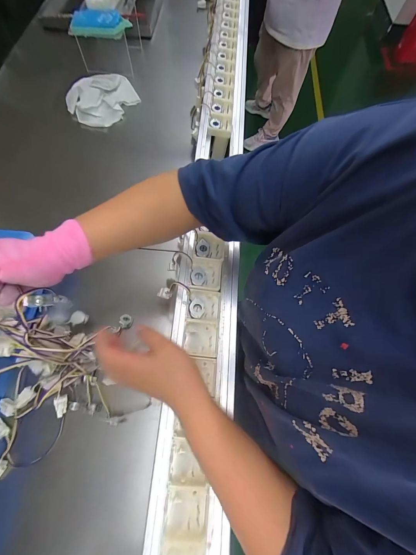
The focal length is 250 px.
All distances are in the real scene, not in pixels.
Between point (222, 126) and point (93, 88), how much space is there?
470 mm

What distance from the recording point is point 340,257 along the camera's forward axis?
212 mm

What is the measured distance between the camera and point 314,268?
23.1 centimetres

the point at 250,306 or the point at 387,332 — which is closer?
the point at 387,332

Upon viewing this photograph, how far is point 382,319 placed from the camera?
0.636 feet

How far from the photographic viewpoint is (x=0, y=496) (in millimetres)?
628

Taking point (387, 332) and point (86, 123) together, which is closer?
point (387, 332)

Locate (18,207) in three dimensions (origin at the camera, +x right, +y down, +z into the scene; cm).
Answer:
(-118.2, -43.2, 156.0)

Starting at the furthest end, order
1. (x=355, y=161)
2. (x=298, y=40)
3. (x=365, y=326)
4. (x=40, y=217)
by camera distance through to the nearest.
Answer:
(x=40, y=217), (x=298, y=40), (x=365, y=326), (x=355, y=161)

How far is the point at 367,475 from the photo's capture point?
17.4 centimetres

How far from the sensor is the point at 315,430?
204 millimetres

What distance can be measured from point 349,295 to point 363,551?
17.5 cm

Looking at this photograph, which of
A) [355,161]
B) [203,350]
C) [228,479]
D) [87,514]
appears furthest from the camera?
[87,514]

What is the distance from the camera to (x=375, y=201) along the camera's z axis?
184 mm

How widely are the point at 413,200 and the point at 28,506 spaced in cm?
96.9

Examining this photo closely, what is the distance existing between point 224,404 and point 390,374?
0.225 m

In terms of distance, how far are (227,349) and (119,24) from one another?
923 mm

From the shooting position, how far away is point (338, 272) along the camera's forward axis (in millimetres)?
217

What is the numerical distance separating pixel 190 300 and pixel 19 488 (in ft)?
2.321

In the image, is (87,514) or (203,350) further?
(87,514)

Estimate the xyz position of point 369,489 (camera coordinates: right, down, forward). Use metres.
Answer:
(0.107, 0.141, 0.171)

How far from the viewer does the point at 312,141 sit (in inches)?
8.71

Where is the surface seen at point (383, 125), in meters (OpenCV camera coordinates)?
(0.126, -0.110, 0.183)
